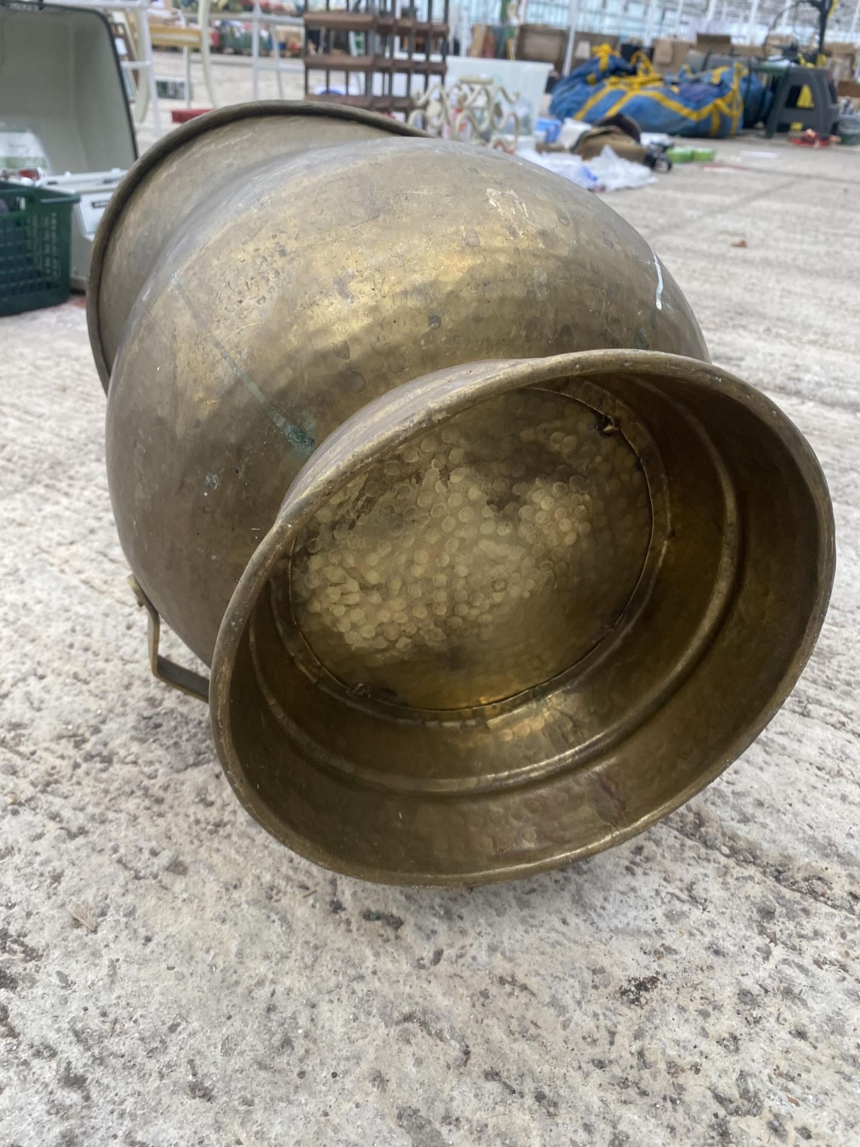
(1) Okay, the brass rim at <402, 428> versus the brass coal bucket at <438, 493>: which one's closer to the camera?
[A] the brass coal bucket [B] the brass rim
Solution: B
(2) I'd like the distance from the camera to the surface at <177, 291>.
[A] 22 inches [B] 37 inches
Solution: A
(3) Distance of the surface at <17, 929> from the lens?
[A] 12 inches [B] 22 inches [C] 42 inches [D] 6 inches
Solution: B
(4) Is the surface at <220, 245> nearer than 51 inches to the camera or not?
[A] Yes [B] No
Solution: A
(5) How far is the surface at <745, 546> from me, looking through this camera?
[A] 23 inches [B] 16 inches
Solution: A
